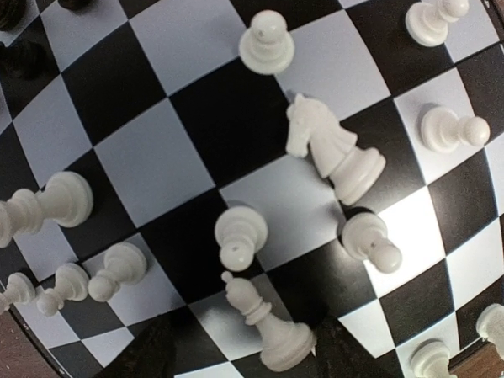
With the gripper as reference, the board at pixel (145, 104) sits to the left.
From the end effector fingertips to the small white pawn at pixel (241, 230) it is 0.042 m.
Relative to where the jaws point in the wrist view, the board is 0.075 m up.
